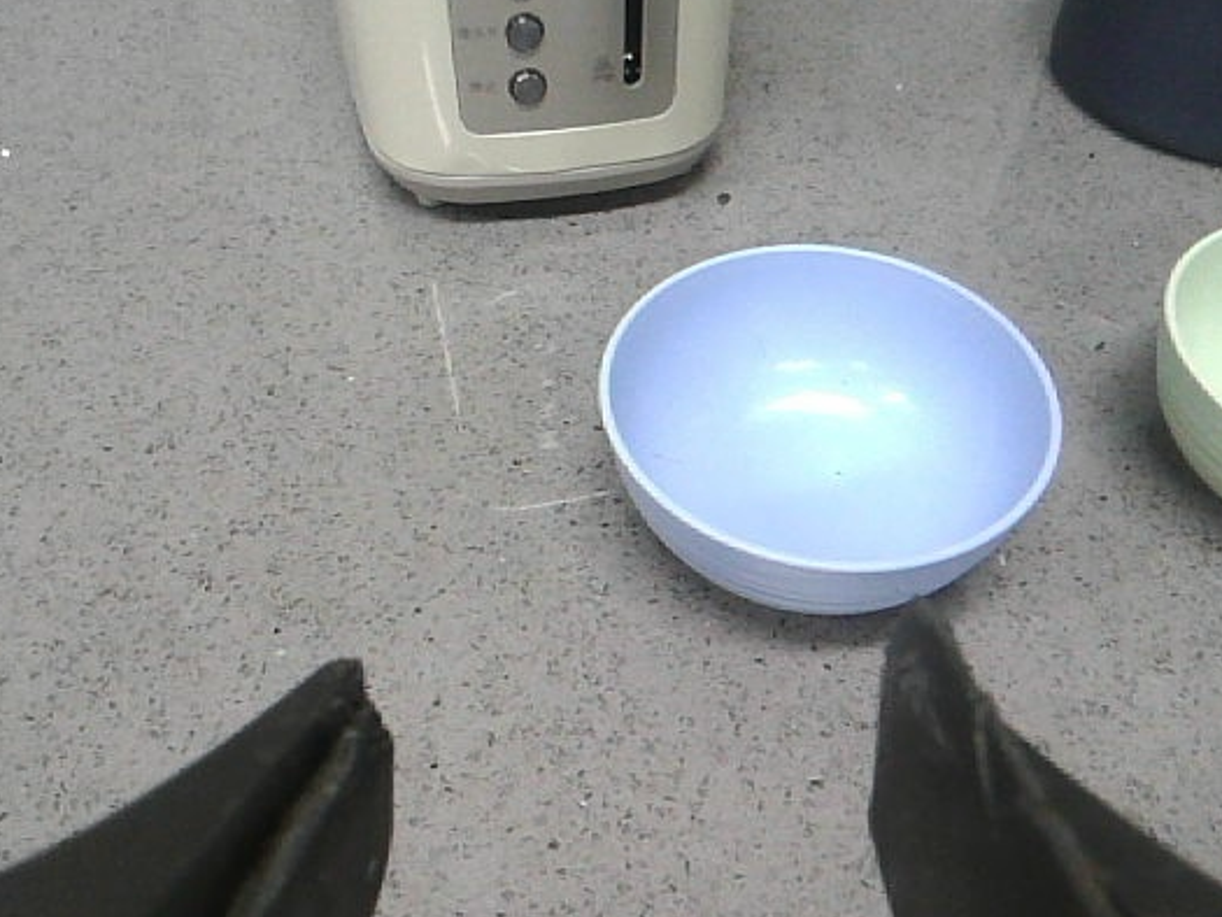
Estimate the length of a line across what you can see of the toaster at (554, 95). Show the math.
Physical size ≈ 14.3 cm
Endpoints: (354, 95), (722, 95)
Apparent size = 722 − 354 = 368 px
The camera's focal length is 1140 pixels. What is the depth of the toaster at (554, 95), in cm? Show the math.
Depth = focal length × physical size ÷ apparent size = 1140 × 14.3 ÷ 368 = 44.3 cm
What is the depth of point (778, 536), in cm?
36.3
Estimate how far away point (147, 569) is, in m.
0.354
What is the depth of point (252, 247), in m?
0.456
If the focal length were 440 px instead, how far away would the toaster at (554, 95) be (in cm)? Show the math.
Depth = focal length × physical size ÷ apparent size = 440 × 14.3 ÷ 368 = 17.1 cm
